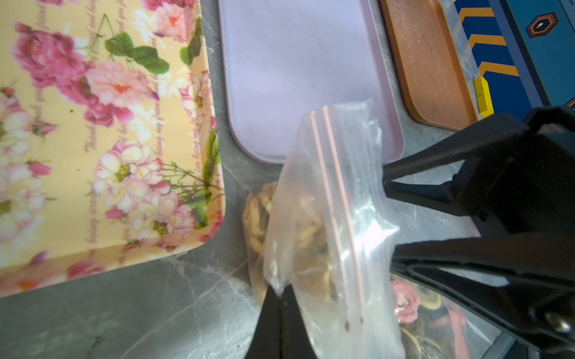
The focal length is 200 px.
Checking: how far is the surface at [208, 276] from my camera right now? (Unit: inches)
~5.3 in
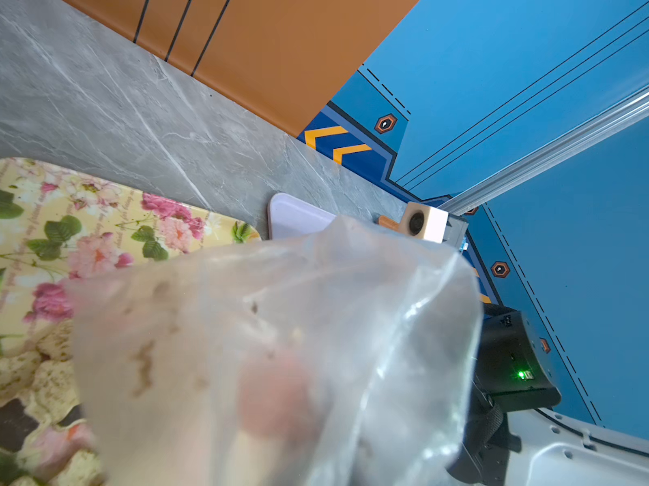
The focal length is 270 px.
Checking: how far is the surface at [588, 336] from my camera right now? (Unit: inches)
~25.2 in
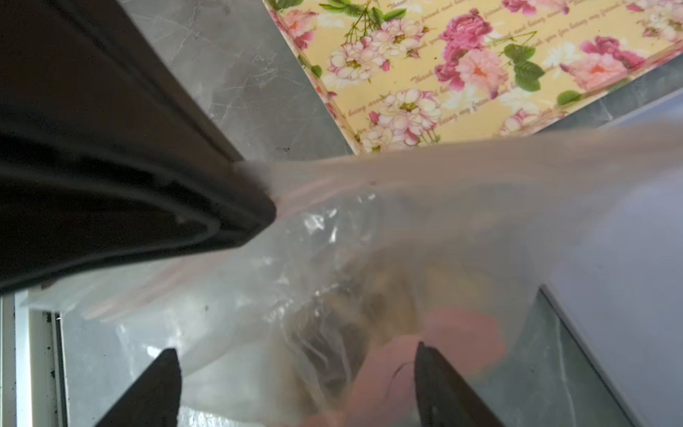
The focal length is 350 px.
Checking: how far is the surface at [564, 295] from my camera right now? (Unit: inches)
~7.6 in
